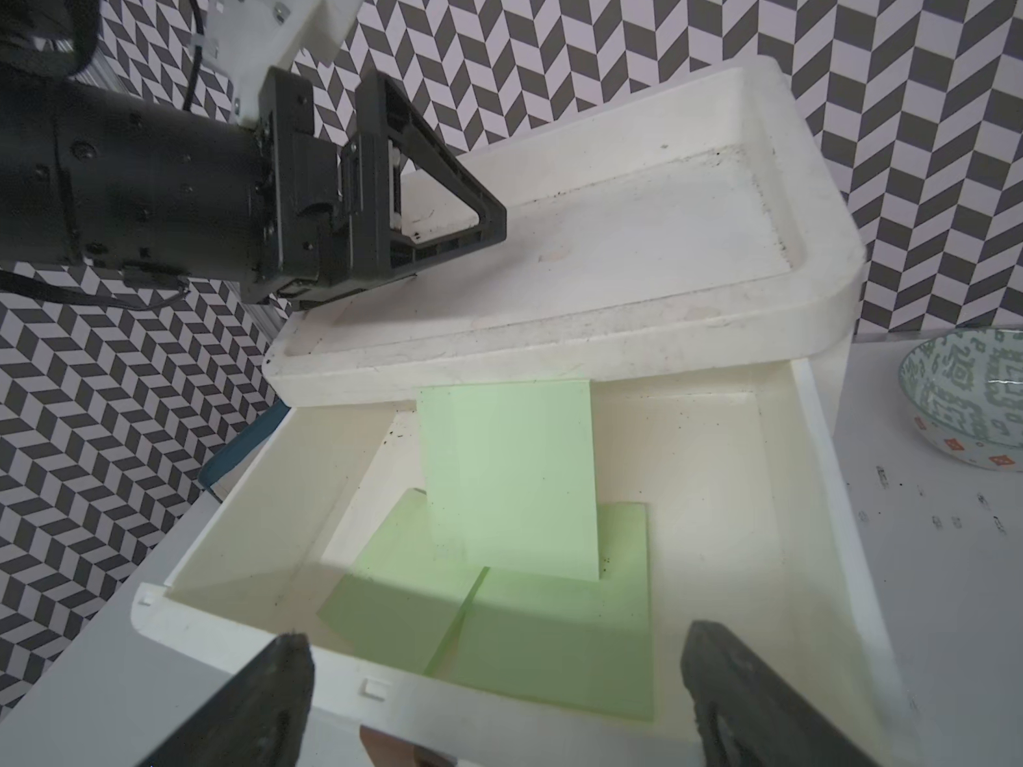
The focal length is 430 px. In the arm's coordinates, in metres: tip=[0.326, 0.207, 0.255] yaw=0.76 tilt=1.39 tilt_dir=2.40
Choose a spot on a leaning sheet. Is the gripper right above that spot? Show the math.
Leaning sheet: at (508, 473)
Spot straight below the gripper: (522, 701)
Gap right in the image ~ -0.002 m
Gap up in the image ~ 0.089 m
Image right, in the arm's axes = (cos(yaw), sin(yaw)) = (cos(0.76), sin(0.76)) = (0.725, 0.689)
Image up, in the arm's axes = (-sin(yaw), cos(yaw)) = (-0.689, 0.725)
Move = gap right * image right + gap up * image up = -0.002 * (0.725, 0.689) + 0.089 * (-0.689, 0.725) = (-0.063, 0.063) m
Goal = tip + move = (0.326, 0.207) + (-0.063, 0.063) = (0.263, 0.270) m
Length of the move = sqrt((-0.063)**2 + 0.063**2) = 0.089 m
Lined up (within 0.02 m)? 0.089 >= 0.02, so no
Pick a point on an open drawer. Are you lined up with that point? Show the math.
Open drawer: at (191, 611)
Spot straight below the gripper: (522, 701)
Gap right in the image ~ -0.135 m
Gap up in the image ~ 0.044 m
Image right, in the arm's axes = (cos(yaw), sin(yaw)) = (cos(0.76), sin(0.76)) = (0.725, 0.689)
Image up, in the arm's axes = (-sin(yaw), cos(yaw)) = (-0.689, 0.725)
Move = gap right * image right + gap up * image up = -0.135 * (0.725, 0.689) + 0.044 * (-0.689, 0.725) = (-0.128, -0.061) m
Goal = tip + move = (0.326, 0.207) + (-0.128, -0.061) = (0.198, 0.146) m
Length of the move = sqrt((-0.128)**2 + (-0.061)**2) = 0.142 m
Lined up (within 0.02 m)? 0.142 >= 0.02, so no
